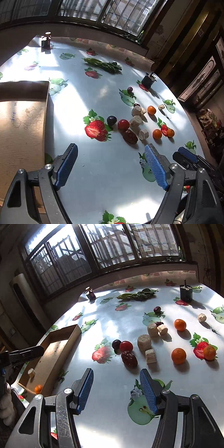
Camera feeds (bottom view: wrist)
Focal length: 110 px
How far into the scene is the tangerine near (38, 389), counting from the camera? In inches, please. Round it. Say it as you would aloud. nine inches
How far into the scene is the dark cup near (186, 293), counting from the camera? In inches, please. Round it. Say it as you would aloud. thirteen inches
How far into the scene is the wrinkled date near (129, 358), counting from the camera? In inches, please. Round it. Say it as you would aloud. eight inches
How far into the scene is pixel (64, 297), counting from the camera? In inches, please. Round it. Say it as you would aloud. sixty-three inches
How far into the scene is pixel (125, 350), counting from the camera? In inches, please. Round it. Say it as you would aloud. nine inches
